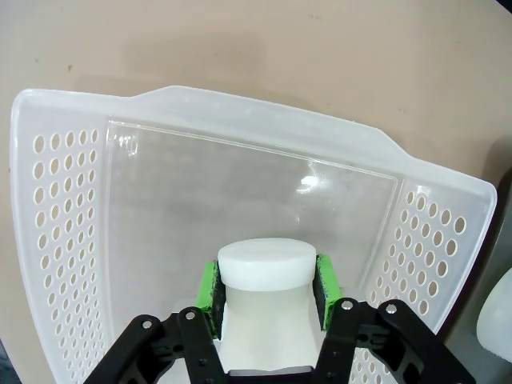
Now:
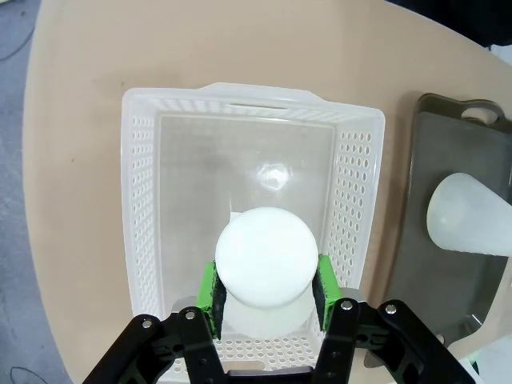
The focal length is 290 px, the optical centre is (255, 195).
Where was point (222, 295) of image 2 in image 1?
on the gripper
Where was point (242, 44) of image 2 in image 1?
[264, 16]
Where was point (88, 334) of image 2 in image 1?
[37, 365]
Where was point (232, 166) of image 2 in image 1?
[219, 222]
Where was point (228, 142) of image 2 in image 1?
[217, 183]
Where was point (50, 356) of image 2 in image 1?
hidden
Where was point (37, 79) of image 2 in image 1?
out of view
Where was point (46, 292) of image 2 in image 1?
out of view
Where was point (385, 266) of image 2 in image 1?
hidden
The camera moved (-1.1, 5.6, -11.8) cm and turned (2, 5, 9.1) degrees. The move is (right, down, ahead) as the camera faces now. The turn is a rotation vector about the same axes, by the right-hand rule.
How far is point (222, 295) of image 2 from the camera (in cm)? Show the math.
In image 1: it moves with the camera, so can't triangulate
Depth by eye ≈ 13.3 cm
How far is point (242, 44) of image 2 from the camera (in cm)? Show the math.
In image 1: (264, 16)
Lens distortion: too large to triangulate
Depth by eye ≈ 26.6 cm
